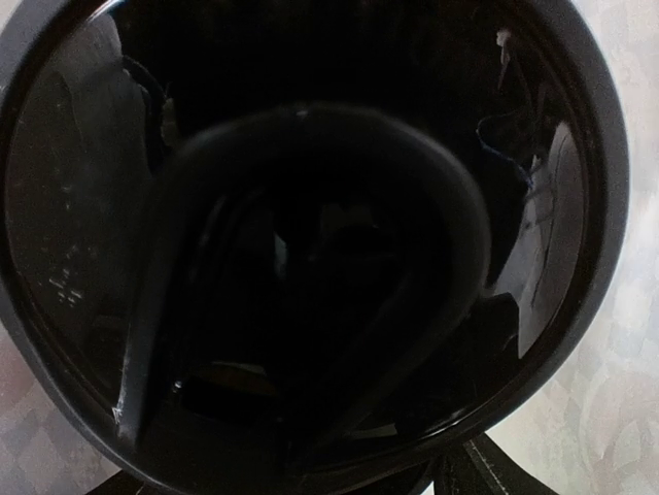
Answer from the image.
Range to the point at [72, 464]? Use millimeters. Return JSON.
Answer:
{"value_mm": 186}
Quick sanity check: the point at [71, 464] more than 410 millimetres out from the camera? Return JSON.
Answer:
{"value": false}
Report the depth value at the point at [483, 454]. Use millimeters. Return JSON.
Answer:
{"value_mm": 64}
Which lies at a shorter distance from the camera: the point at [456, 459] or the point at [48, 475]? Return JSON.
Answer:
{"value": "point at [456, 459]"}
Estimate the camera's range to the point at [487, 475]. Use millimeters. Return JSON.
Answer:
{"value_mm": 57}
